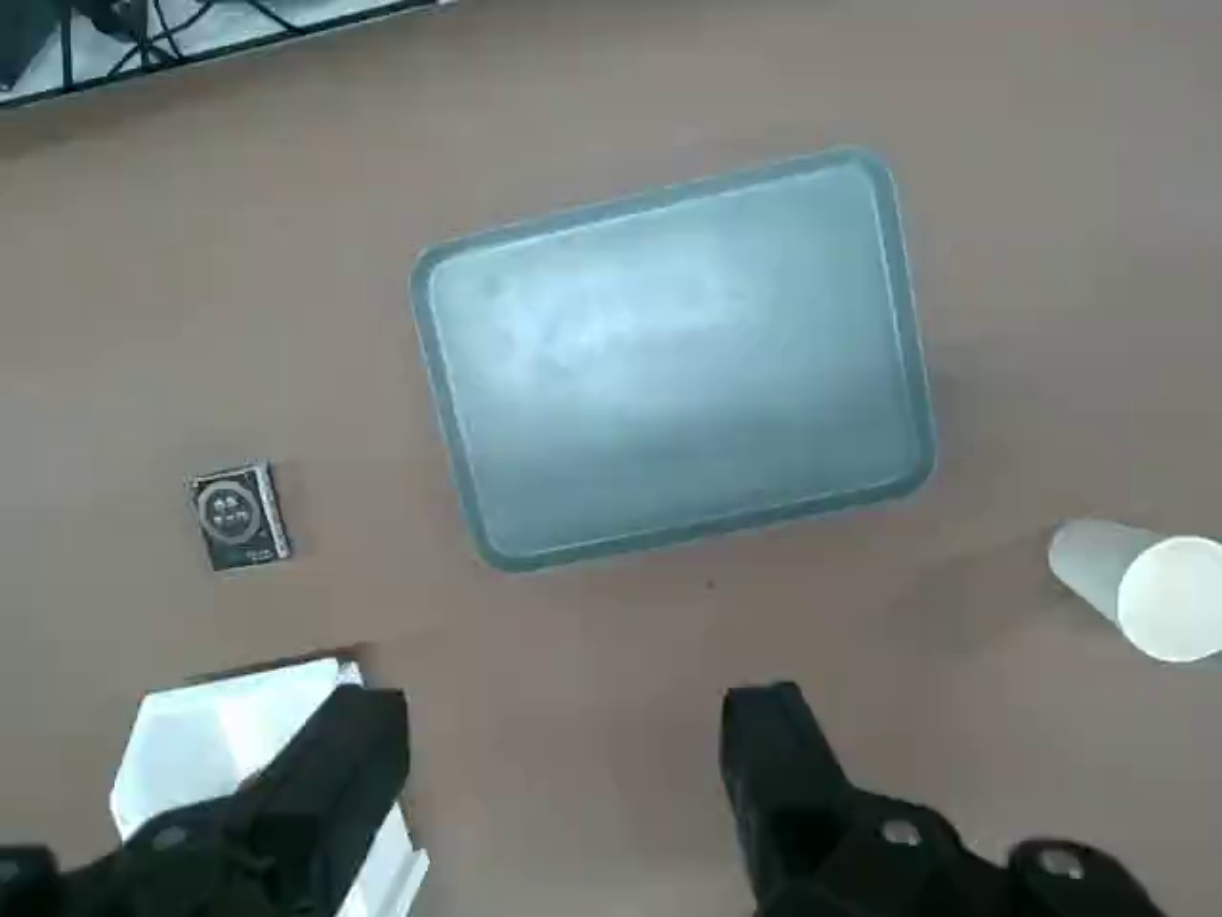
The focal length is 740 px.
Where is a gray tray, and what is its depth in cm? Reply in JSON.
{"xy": [673, 363], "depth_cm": 54.1}
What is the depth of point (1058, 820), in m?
0.577
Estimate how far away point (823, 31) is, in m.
0.504
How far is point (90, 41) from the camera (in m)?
0.531
